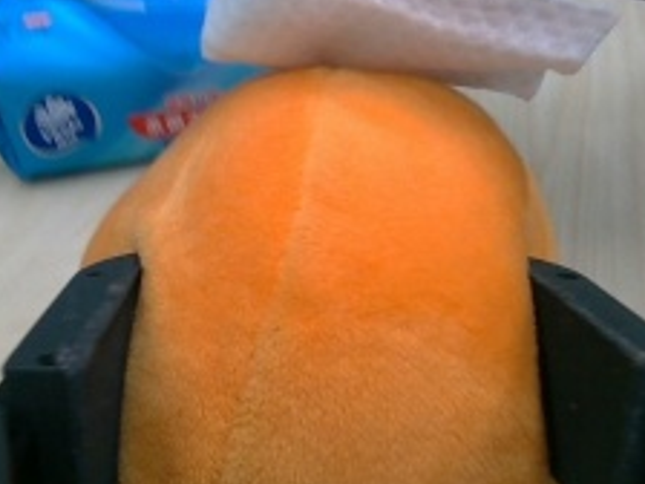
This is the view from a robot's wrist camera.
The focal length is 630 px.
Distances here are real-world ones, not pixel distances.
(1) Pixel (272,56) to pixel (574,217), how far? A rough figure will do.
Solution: 191 millimeters.
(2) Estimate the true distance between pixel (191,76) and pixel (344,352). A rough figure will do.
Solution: 222 millimeters.
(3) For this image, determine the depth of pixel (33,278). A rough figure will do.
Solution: 245 millimeters.
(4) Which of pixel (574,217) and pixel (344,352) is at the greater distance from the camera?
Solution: Pixel (574,217).
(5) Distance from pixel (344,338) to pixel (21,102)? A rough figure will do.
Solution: 243 millimeters.
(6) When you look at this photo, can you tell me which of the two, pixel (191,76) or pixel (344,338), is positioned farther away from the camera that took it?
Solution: Pixel (191,76).
